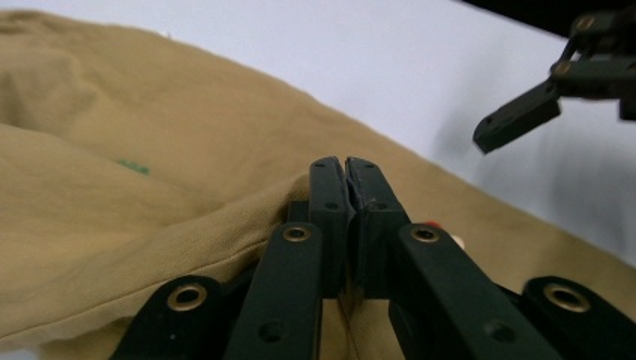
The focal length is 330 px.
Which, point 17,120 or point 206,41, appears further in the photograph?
point 206,41

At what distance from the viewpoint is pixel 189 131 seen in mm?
192

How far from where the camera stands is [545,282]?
0.06 m

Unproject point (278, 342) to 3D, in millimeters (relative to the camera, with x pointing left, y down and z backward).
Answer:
(6, 24, -47)

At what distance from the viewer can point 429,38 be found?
0.28 meters

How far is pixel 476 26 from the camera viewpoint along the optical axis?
11.63 inches

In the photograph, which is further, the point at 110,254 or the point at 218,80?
the point at 218,80

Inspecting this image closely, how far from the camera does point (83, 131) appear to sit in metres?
0.18

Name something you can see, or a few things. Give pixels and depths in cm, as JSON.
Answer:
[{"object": "tan cloth", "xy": [186, 231], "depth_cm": 12.4}]

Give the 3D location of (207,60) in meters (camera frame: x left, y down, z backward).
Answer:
(0.074, -0.080, -0.217)

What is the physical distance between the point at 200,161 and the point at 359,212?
124 millimetres

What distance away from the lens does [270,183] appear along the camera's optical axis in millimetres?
177

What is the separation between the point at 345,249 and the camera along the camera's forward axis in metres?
0.08

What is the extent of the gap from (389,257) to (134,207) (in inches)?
4.87

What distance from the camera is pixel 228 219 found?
4.99 inches

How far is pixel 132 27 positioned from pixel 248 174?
13.9 centimetres

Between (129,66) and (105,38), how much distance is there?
2.9 centimetres
